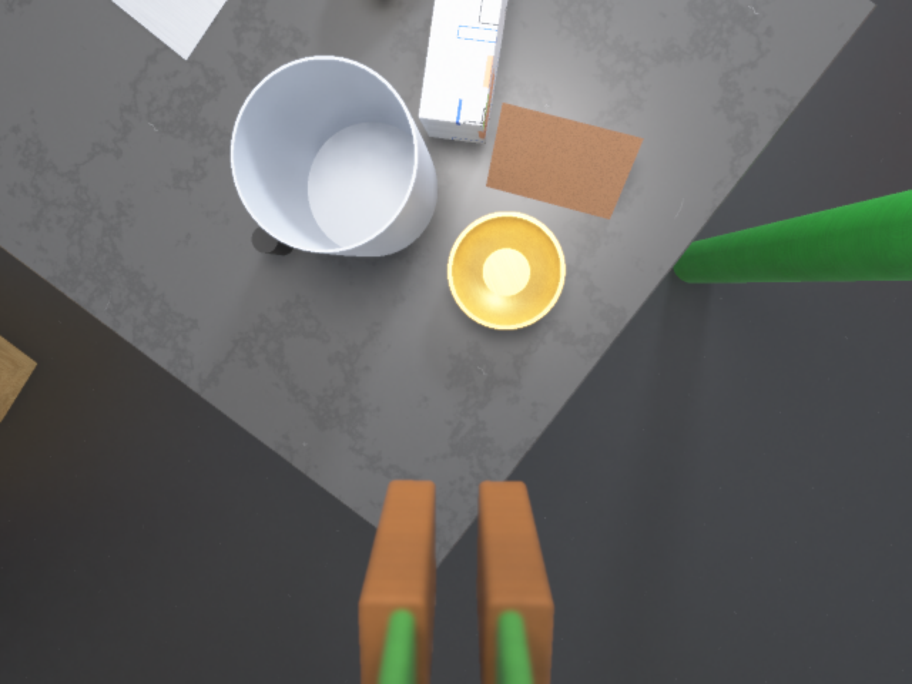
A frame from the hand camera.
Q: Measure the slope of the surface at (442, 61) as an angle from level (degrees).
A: 0 degrees
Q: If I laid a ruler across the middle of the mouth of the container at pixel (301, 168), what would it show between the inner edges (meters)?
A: 0.128 m
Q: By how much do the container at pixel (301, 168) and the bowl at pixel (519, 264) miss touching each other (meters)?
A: 0.034 m
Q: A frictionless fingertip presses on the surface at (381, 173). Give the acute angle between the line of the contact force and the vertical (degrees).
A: 0 degrees
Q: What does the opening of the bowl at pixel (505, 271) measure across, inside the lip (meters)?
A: 0.093 m
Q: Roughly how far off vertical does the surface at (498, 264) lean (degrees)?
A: 90 degrees
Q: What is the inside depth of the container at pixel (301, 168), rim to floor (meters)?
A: 0.141 m
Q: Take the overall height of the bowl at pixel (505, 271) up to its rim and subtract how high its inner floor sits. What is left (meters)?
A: 0.041 m
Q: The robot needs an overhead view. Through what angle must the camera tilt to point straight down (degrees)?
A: 8 degrees
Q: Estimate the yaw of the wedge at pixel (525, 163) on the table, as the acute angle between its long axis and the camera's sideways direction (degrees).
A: 15 degrees
